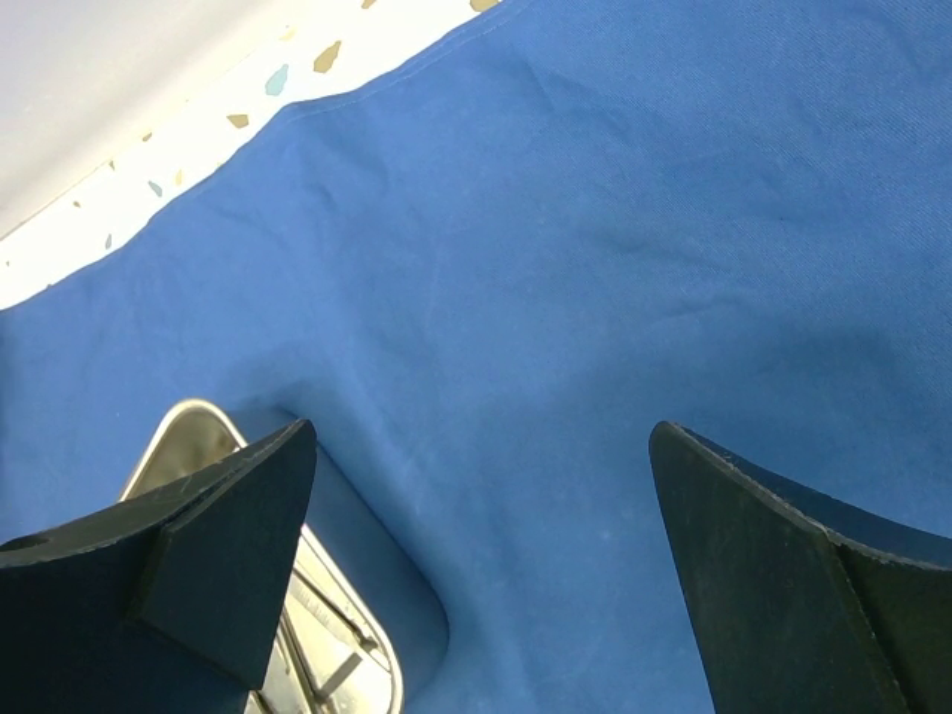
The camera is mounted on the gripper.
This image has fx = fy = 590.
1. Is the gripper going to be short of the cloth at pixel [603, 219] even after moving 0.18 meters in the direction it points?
Nope
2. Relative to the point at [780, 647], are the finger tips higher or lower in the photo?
Higher
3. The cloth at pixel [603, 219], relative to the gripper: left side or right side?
Right
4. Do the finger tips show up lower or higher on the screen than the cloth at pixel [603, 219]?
Lower
